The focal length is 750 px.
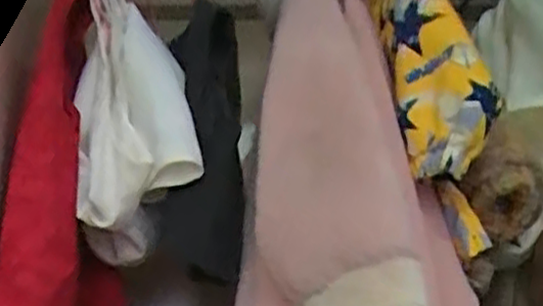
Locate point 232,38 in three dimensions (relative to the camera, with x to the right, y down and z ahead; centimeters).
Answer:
(-4.7, -13.9, 90.4)

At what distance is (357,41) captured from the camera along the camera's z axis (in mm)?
801

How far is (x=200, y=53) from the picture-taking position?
0.947 meters

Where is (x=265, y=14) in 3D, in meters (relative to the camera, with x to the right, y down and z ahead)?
(-0.007, -0.158, 0.856)

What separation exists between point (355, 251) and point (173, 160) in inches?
11.17

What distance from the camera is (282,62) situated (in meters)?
0.786

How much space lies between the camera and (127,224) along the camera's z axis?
87.6cm

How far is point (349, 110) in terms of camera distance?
0.698 m

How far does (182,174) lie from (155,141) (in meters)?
0.051

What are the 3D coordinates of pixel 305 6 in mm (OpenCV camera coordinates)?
(37, -158, 809)

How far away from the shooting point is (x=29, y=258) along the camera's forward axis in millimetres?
782

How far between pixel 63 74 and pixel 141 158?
14.5cm

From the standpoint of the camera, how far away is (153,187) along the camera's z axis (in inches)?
32.79

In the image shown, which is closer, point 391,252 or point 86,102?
point 391,252

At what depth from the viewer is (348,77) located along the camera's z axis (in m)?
0.736

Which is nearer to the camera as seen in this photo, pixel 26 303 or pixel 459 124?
pixel 459 124

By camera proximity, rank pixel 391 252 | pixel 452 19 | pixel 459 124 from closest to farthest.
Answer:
1. pixel 391 252
2. pixel 459 124
3. pixel 452 19

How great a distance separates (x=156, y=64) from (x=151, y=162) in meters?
0.136

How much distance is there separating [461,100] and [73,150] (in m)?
0.431

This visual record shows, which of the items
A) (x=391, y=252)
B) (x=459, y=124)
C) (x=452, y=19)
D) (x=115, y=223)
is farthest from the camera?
(x=115, y=223)

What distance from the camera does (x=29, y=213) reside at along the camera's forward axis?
80.2 centimetres

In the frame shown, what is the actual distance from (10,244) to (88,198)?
3.72 inches

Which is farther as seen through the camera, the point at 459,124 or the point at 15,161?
the point at 15,161
